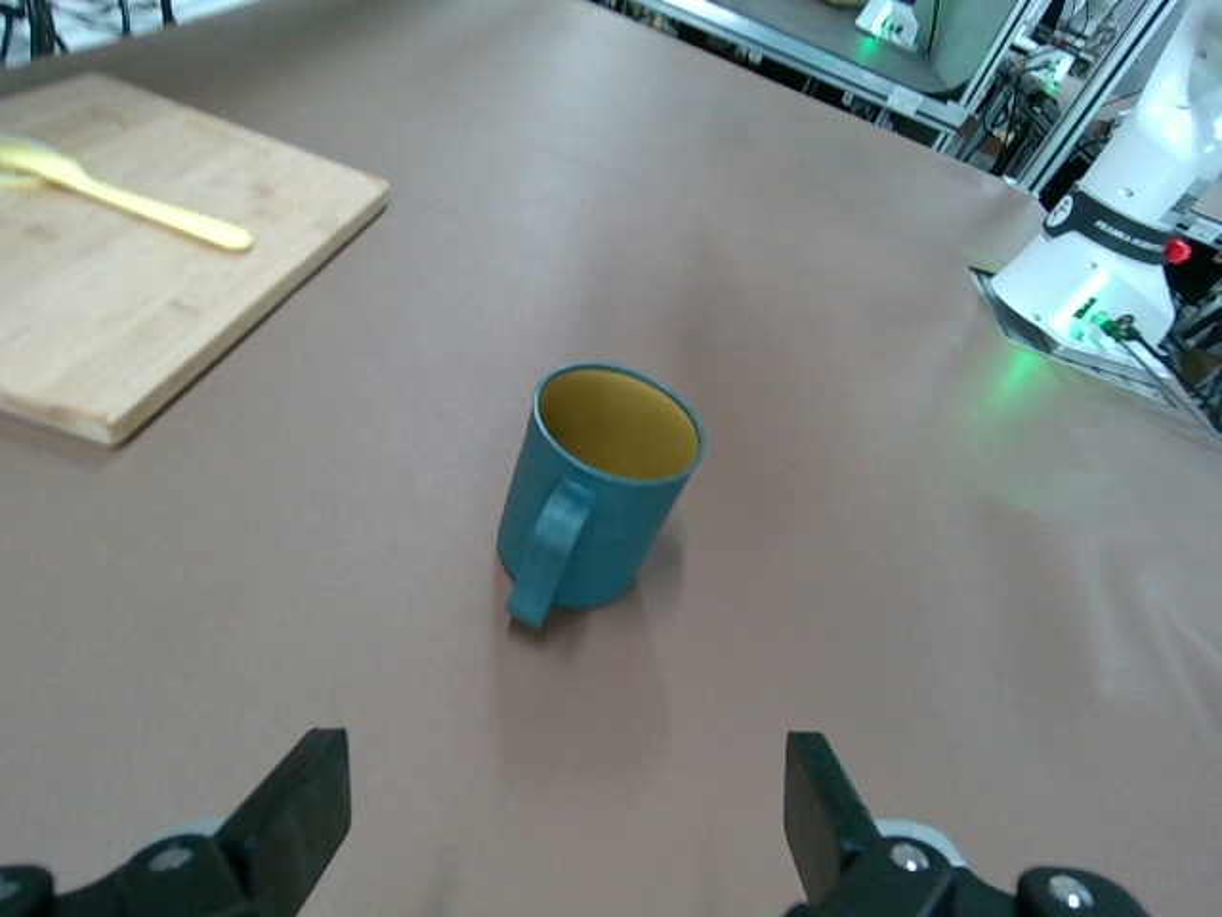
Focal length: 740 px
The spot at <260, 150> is 1.8 cm above the work surface.
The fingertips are 14.3 cm off the work surface.
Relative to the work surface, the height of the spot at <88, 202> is 1.8 cm.
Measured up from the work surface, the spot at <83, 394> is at 1.6 cm.
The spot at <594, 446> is 5.3 cm above the work surface.
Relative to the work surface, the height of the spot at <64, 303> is 1.7 cm.
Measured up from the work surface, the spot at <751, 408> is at 0.0 cm.
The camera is 29.5 cm above the work surface.
